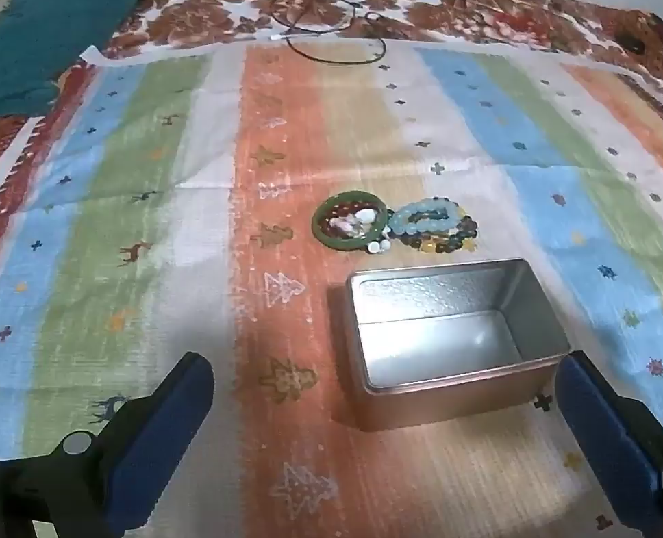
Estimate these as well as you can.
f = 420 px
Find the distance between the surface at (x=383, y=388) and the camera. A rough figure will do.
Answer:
around 23 centimetres
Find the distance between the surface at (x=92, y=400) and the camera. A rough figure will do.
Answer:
around 28 centimetres
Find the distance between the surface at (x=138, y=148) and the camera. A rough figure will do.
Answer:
around 48 centimetres
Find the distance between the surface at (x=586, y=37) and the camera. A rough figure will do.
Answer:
around 82 centimetres
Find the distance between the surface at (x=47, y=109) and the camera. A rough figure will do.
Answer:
around 55 centimetres
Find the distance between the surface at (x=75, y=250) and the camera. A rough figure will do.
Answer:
around 37 centimetres
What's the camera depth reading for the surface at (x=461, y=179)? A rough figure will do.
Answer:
around 45 centimetres
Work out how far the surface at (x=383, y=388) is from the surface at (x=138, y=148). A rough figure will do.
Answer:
around 43 centimetres
